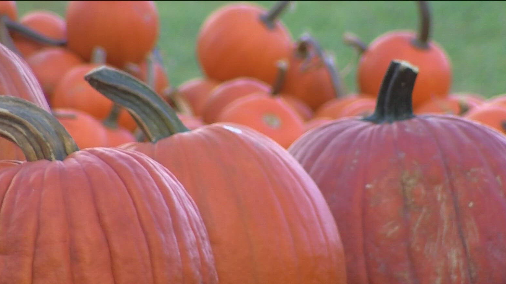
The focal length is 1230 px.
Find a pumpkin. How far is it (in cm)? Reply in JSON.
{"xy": [428, 223], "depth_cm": 145.5}
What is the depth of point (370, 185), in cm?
147.9
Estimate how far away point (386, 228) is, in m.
1.460
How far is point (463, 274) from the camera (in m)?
1.451
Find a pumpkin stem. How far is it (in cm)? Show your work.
Location: (137, 101)
Edge pixels: (94, 69), (183, 131)
Size in pixels = sqrt((183 - 94)^2 + (131 - 69)^2) = 108 px
True size ≈ 12.1 cm
Distance from the camera = focal length * true size / size in pixels = 1230 * 12.1 / 108 = 137.8 cm
